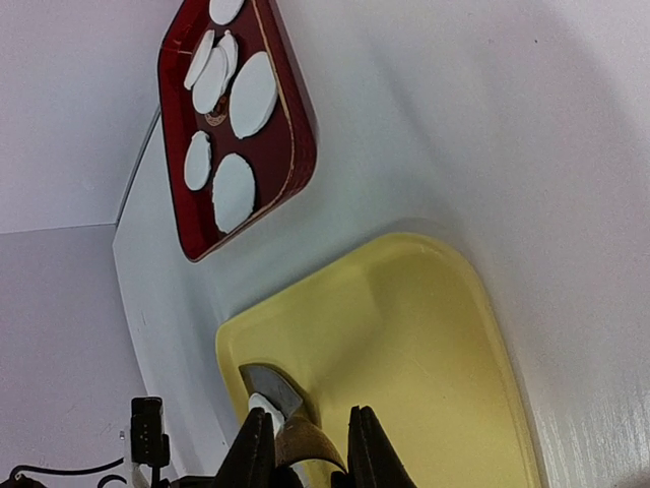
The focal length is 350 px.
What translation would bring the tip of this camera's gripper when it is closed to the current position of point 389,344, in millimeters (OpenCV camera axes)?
(31, -6, 61)

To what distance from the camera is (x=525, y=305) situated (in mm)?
109

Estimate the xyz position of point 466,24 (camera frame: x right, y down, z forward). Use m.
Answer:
(0.059, -0.087, 0.111)

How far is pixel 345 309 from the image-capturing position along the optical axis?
0.565 ft

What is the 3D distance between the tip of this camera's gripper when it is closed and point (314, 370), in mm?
104

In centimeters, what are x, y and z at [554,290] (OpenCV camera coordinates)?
(8.1, 1.6, 10.1)

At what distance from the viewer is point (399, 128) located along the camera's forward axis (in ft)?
0.47

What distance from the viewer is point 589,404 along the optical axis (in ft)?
0.29

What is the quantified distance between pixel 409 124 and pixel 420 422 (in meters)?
0.13

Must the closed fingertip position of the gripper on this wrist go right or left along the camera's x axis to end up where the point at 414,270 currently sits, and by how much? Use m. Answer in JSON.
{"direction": "right", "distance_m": 0.038}

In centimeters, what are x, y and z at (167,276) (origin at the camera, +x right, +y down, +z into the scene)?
(-17.4, 3.6, 37.8)

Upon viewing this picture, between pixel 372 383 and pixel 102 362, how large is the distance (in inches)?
24.61

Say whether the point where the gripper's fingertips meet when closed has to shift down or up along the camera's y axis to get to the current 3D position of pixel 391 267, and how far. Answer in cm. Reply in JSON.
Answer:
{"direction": "up", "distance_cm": 4.1}

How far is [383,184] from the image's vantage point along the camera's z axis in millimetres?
152

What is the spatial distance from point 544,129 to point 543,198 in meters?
0.02

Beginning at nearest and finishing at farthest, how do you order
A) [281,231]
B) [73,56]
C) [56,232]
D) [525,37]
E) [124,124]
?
[525,37], [281,231], [73,56], [124,124], [56,232]

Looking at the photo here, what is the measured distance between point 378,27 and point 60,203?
629mm

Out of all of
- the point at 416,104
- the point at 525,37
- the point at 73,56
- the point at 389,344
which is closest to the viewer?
the point at 525,37

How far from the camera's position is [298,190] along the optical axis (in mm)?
188

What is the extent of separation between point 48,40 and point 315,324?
1.242 ft

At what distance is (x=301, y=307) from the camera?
0.20 m

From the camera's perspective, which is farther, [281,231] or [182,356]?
[182,356]

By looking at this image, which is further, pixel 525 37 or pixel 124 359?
pixel 124 359

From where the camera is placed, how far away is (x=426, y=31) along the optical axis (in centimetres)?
12.5

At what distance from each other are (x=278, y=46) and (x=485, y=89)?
12.7cm

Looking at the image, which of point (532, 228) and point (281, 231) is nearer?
point (532, 228)

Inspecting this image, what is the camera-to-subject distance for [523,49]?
3.83 inches
